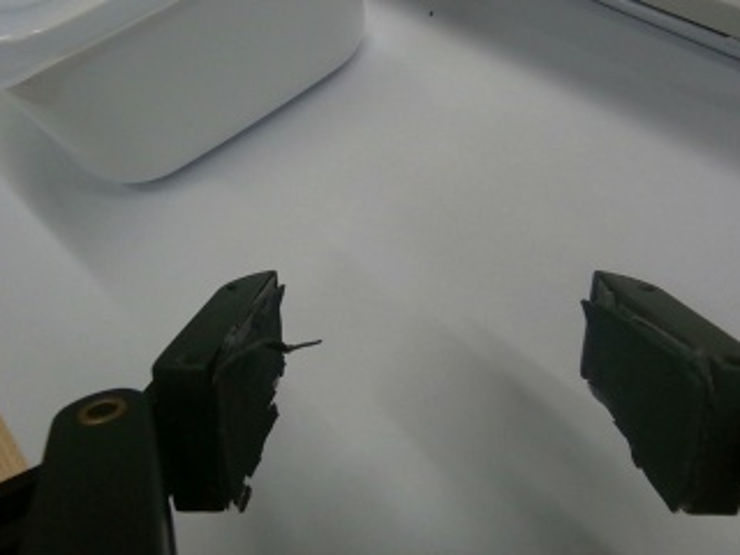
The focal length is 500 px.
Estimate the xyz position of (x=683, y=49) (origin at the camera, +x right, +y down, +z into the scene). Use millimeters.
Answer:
(111, -81, 173)

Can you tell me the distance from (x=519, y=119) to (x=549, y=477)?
0.115 metres

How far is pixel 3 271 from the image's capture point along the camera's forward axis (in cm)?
17.3

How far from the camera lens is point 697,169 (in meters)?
0.151

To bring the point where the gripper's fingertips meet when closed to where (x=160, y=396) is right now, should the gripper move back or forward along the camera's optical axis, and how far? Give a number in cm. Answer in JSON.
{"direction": "back", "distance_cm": 4.3}

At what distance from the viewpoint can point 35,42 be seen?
120mm

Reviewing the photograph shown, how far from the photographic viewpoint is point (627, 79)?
171 mm

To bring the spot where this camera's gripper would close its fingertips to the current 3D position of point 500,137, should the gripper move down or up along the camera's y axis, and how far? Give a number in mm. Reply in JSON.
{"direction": "up", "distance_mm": 54}

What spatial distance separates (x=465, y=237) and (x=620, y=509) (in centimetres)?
8.2

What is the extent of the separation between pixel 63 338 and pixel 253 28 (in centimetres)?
11.1

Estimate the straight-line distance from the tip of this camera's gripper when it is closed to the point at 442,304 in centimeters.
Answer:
3.3

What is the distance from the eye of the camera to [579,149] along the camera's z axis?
161 mm

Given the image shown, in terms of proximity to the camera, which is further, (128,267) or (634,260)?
(128,267)

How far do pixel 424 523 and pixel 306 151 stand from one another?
0.405 ft

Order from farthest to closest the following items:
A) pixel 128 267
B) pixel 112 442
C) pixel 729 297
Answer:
pixel 128 267 > pixel 729 297 > pixel 112 442

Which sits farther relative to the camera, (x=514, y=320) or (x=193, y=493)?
(x=514, y=320)

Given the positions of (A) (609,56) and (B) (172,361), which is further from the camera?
(A) (609,56)

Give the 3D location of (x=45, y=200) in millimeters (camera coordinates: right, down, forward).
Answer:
(-117, -28, 186)

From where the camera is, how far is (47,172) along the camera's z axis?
0.628 feet

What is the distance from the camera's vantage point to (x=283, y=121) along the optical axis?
0.608 ft

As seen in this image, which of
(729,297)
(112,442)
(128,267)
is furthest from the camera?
(128,267)

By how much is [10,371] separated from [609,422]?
0.171m

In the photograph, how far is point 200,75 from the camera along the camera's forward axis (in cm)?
15.4

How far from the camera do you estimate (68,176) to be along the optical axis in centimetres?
18.9

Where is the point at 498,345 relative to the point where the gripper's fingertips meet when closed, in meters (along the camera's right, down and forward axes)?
(0.022, 0.012, 0.024)

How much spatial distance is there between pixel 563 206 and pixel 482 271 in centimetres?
3.4

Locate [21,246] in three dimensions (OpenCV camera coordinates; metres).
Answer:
(-0.120, -0.011, 0.177)
